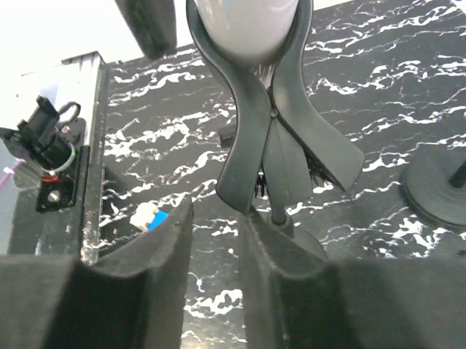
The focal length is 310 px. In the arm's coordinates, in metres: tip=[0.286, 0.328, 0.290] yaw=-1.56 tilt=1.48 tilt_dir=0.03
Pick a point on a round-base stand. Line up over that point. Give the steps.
Round-base stand: pixel (433, 186)
Where the gripper would land: (258, 307)
Offset right in the picture ~ 0.236 m
Offset up in the picture ~ 0.131 m
Picture right, in the arm's axes = (cos(yaw), sin(yaw)) = (cos(-1.56), sin(-1.56)) = (0.011, -1.000)
Picture up, in the arm's axes = (-sin(yaw), cos(yaw)) = (1.000, 0.011)
Move = offset right * picture right + offset up * picture up = 0.236 * (0.011, -1.000) + 0.131 * (1.000, 0.011) = (0.134, -0.235) m
New position = tip + move = (0.286, 0.328) + (0.134, -0.235) = (0.420, 0.093) m
Distance to move = sqrt(0.134**2 + (-0.235)**2) = 0.271 m
Lined up before the move (within 0.02 m)? 0.271 >= 0.02, so no
